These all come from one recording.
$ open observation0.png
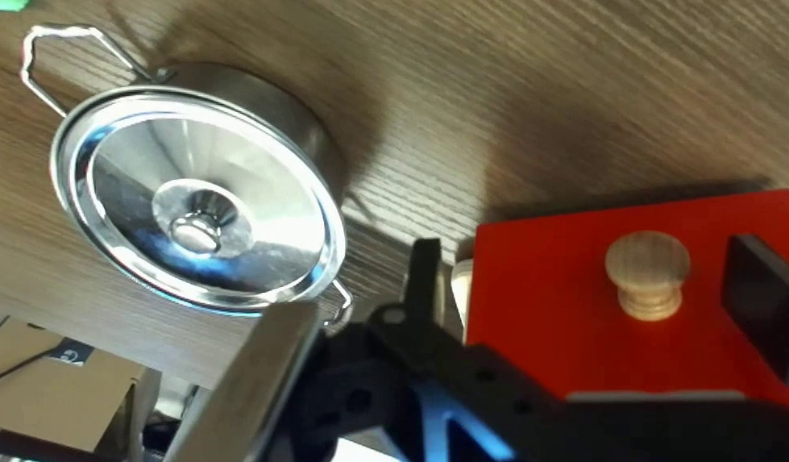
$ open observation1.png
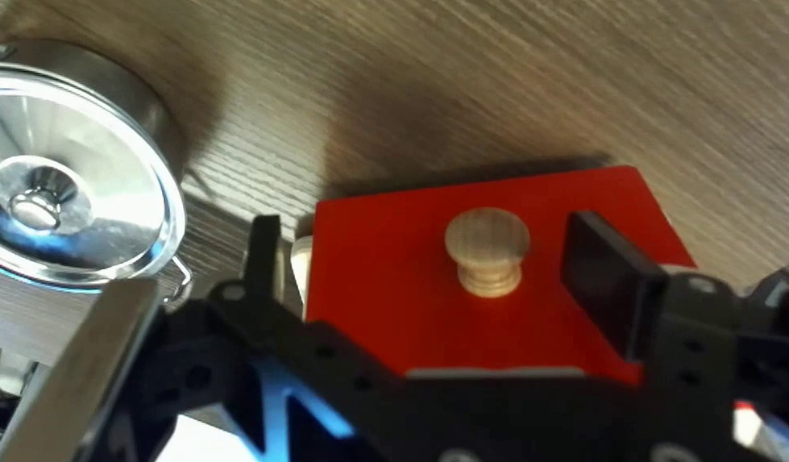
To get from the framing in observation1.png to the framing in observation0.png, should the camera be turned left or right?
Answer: left
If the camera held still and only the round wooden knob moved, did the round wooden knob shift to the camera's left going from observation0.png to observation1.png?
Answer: yes
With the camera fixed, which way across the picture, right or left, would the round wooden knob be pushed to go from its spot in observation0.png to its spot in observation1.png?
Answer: left
